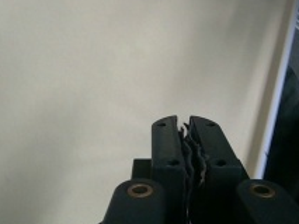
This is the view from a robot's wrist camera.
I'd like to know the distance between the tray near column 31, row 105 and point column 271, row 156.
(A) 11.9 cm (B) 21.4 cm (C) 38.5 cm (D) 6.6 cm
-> B
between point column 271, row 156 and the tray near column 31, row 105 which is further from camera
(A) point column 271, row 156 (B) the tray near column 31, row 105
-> A
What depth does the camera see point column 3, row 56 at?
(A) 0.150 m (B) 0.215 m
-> B
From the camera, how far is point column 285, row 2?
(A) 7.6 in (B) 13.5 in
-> B
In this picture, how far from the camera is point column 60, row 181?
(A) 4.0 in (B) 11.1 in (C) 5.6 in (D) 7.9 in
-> D
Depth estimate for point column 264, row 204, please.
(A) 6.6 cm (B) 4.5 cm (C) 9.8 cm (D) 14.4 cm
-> A
